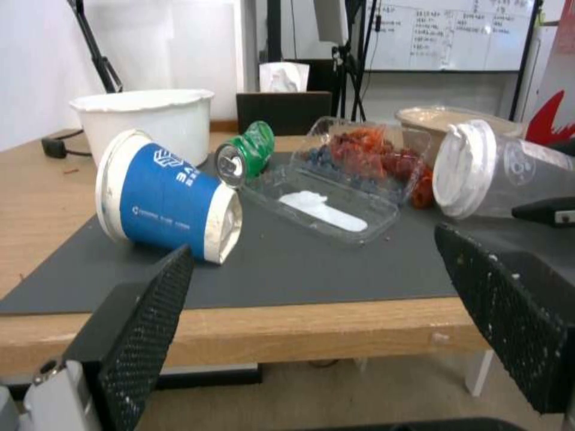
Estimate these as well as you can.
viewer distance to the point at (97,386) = 6.5 cm
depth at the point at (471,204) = 31.7 cm
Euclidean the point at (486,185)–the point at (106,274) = 38.5 cm
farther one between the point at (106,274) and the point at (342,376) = The point at (342,376)
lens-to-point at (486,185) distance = 30.3 cm
